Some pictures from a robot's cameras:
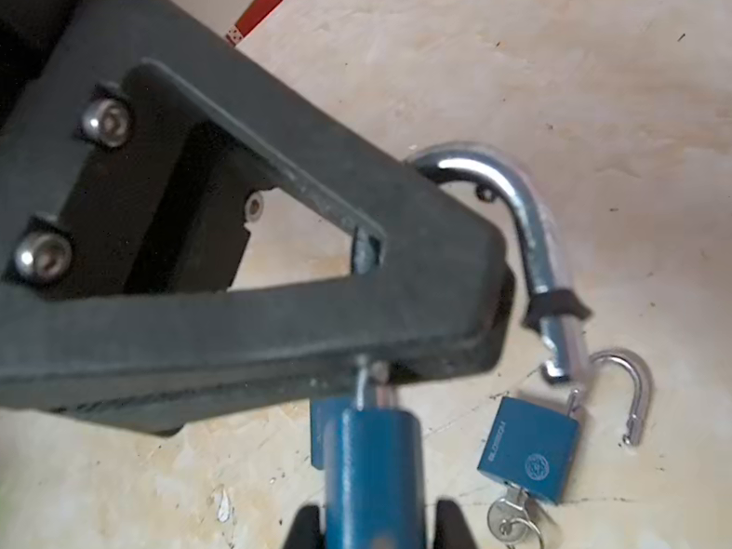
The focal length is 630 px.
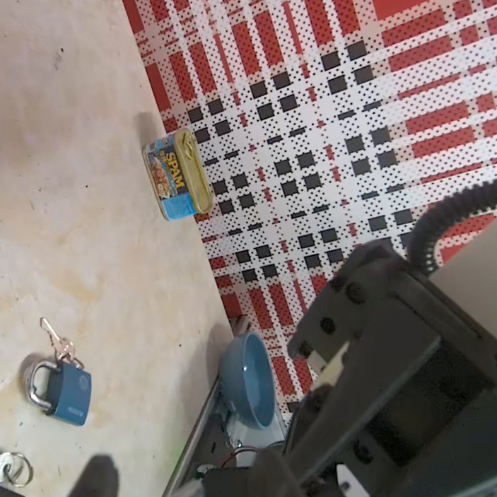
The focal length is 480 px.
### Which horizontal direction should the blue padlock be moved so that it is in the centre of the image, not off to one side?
right

